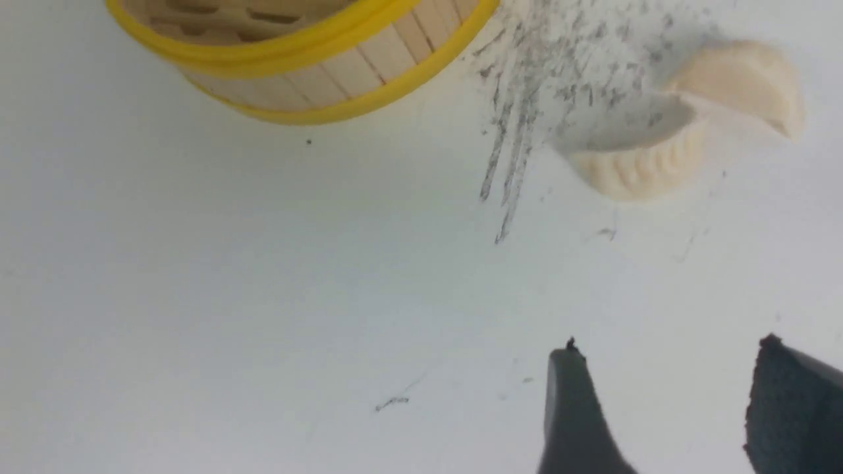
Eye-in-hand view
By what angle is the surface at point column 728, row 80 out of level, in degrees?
73
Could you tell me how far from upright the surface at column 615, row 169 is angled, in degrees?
28
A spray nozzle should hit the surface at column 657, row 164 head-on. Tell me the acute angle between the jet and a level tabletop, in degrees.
32
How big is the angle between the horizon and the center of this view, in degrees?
67
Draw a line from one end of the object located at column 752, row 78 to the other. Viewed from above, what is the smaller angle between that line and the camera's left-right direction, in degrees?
30
